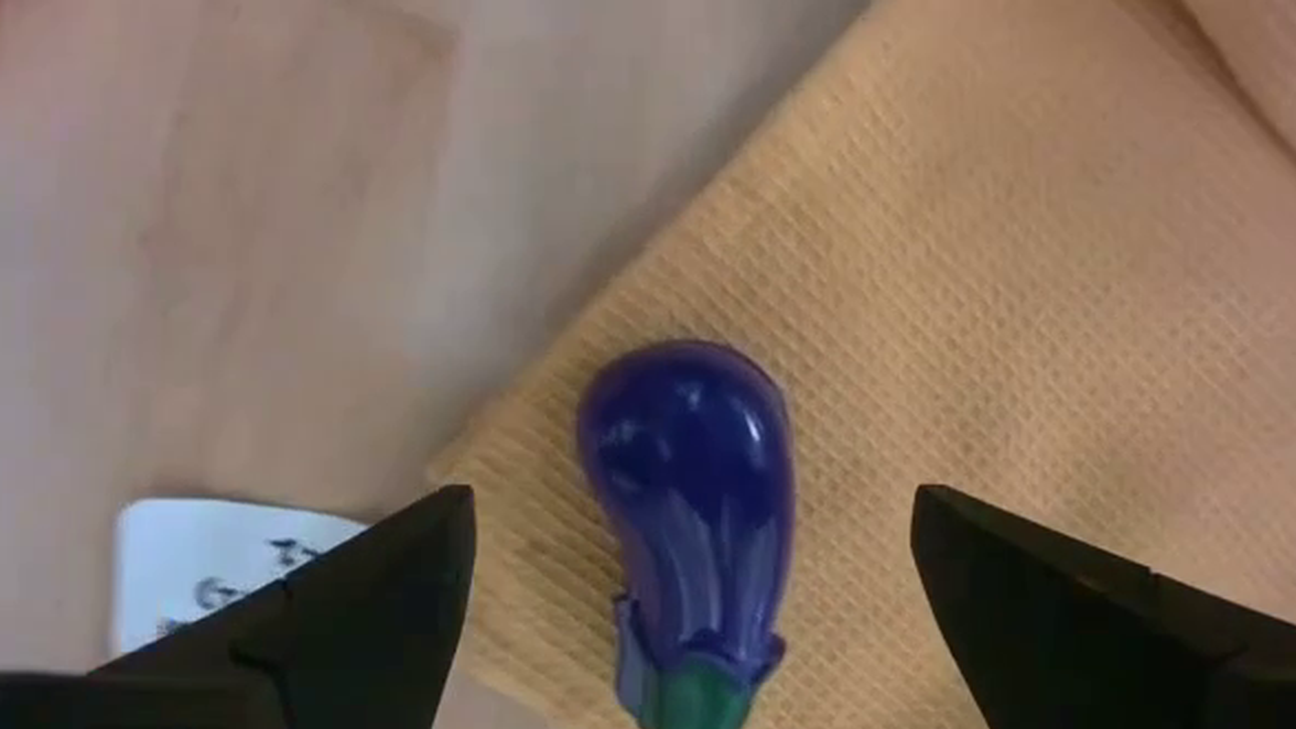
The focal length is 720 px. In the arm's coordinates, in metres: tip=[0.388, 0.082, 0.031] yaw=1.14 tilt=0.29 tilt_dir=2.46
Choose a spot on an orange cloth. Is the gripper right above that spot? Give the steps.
Orange cloth: at (1003, 331)
Spot straight below the gripper: (710, 501)
Gap right in the picture ≈ 0.063 m
Gap up in the picture ≈ 0.028 m
Picture right, in the arm's axes = (cos(yaw), sin(yaw)) = (cos(1.14), sin(1.14)) = (0.418, 0.909)
Picture up, in the arm's axes = (-sin(yaw), cos(yaw)) = (-0.909, 0.418)
Move = gap right × picture right + gap up × picture up = 0.063 × (0.418, 0.909) + 0.028 × (-0.909, 0.418) = (0.001, 0.069) m
Target = tip + move = (0.388, 0.082) + (0.001, 0.069) = (0.389, 0.151) m
Length of the move = √(0.001² + 0.069²) = 0.069 m
Lined up (within 0.02 m)? 0.069 ≥ 0.02, so no
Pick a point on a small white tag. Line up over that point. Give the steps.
Small white tag: at (223, 578)
Spot straight below the gripper: (710, 501)
Gap right in the picture ≈ -0.090 m
Gap up in the picture ≈ -0.019 m
Picture right, in the arm's axes = (cos(yaw), sin(yaw)) = (cos(1.14), sin(1.14)) = (0.418, 0.909)
Picture up, in the arm's axes = (-sin(yaw), cos(yaw)) = (-0.909, 0.418)
Move = gap right × picture right + gap up × picture up = -0.090 × (0.418, 0.909) + (-0.019) × (-0.909, 0.418) = (-0.020, -0.090) m
Target = tip + move = (0.388, 0.082) + (-0.020, -0.090) = (0.368, -0.008) m
Length of the move = √((-0.020)² + (-0.090)²) = 0.092 m
Lined up already (within 0.02 m)? 0.092 ≥ 0.02, so no
